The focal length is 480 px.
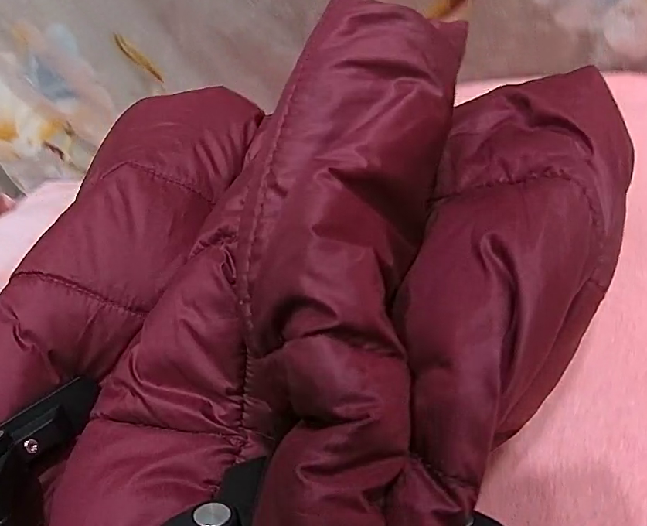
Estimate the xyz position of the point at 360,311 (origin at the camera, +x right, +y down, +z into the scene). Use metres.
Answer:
(0.007, 0.009, 0.091)

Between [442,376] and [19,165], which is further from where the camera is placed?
[19,165]

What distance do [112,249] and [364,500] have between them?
14.4 cm

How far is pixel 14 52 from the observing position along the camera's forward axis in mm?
411

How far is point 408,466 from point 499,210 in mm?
57

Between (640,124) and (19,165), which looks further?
(19,165)

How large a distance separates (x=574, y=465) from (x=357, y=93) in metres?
0.153

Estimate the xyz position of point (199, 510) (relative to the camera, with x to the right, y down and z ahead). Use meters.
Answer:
(-0.024, 0.046, 0.078)

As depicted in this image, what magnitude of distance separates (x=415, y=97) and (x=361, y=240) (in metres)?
0.034

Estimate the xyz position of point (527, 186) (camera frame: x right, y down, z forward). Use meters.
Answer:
(0.046, -0.018, 0.100)

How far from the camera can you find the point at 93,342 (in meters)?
0.163

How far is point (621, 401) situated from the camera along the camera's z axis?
0.159 m

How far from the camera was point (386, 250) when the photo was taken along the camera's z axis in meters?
0.100

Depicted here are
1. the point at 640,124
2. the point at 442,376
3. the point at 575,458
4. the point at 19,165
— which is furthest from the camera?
the point at 19,165

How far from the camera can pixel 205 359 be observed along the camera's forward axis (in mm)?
131

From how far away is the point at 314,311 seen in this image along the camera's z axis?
9.1cm

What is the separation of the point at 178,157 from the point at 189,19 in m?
0.239

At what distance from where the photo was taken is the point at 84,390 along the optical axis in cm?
15.5

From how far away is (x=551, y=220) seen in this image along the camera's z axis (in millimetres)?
95

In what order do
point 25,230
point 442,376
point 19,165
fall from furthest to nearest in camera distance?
point 19,165
point 25,230
point 442,376

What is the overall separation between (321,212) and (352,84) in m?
0.030

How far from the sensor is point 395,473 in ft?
0.266

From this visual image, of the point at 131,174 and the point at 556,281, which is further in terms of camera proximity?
the point at 131,174
